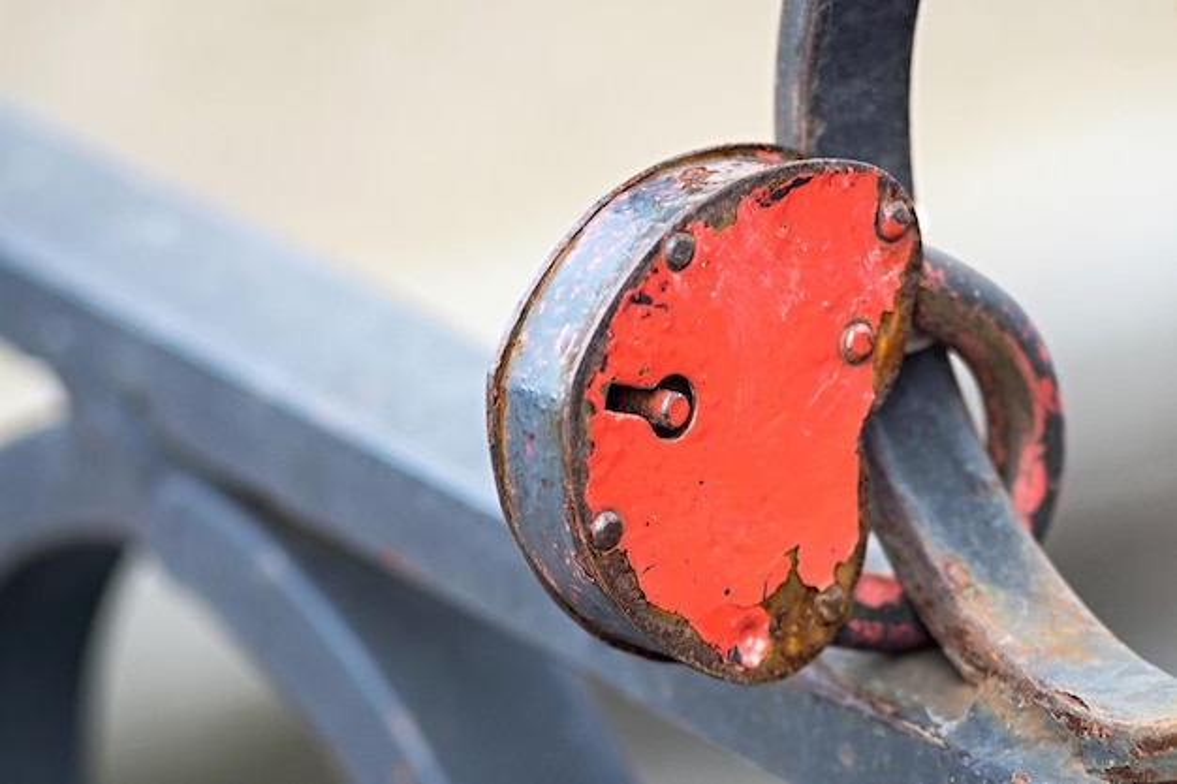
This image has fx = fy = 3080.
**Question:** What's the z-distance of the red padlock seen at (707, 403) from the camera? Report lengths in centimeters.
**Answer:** Approx. 41 cm

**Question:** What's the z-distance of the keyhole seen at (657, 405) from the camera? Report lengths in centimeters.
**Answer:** Approx. 41 cm

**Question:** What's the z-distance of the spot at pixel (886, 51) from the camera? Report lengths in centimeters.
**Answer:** Approx. 44 cm

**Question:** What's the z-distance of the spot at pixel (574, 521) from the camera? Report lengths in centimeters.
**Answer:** Approx. 41 cm

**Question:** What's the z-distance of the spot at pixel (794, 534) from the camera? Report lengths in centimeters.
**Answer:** Approx. 43 cm

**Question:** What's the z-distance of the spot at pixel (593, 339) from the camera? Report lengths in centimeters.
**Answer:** Approx. 40 cm

